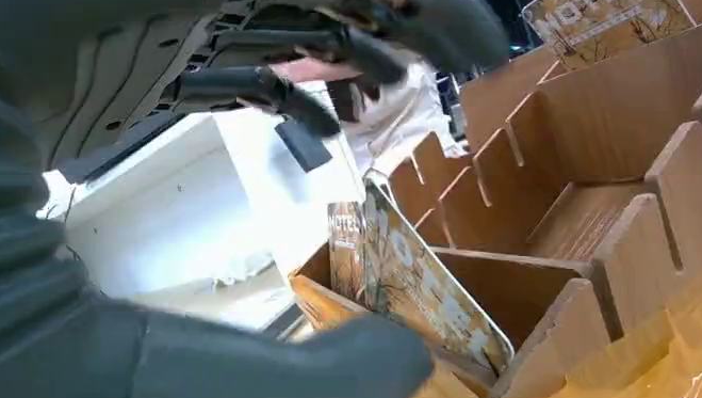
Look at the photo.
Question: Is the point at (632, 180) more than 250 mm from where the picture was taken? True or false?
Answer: False

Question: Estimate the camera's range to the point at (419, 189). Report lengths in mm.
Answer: 273 mm.

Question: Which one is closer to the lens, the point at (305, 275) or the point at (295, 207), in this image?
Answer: Should be the point at (305, 275).

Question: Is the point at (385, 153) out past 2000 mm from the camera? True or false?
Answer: False

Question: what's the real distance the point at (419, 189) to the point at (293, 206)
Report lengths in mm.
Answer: It comes to 244 mm.

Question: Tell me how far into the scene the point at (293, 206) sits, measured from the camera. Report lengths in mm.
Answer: I'd say 495 mm.

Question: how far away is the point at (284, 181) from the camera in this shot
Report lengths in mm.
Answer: Roughly 493 mm.

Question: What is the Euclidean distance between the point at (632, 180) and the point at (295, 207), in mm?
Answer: The distance is about 358 mm.

